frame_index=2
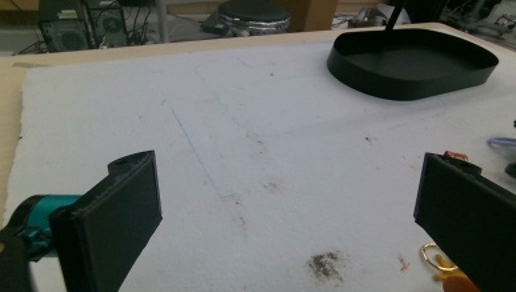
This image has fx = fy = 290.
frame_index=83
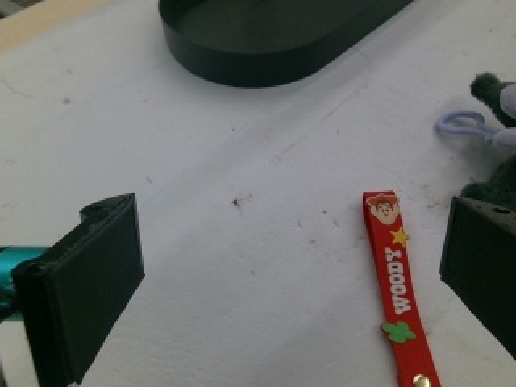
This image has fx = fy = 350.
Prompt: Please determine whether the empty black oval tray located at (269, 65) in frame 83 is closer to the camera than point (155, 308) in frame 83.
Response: Nope

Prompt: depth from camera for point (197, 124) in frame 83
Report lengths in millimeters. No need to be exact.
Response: 241

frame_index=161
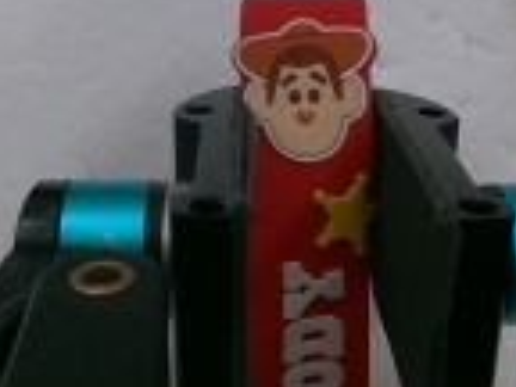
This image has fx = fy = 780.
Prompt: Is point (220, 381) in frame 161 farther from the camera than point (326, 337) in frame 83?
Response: Nope

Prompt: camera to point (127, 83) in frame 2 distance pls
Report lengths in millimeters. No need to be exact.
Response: 330

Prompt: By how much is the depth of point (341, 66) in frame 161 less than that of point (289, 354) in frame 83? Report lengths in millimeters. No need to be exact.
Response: 80

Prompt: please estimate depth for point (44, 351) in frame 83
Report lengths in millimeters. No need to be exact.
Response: 61

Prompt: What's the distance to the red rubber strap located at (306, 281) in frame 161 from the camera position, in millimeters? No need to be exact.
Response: 89

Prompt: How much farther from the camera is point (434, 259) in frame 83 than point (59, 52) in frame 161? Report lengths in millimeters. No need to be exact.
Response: 56

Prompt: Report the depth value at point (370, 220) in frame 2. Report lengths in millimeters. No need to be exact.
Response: 220

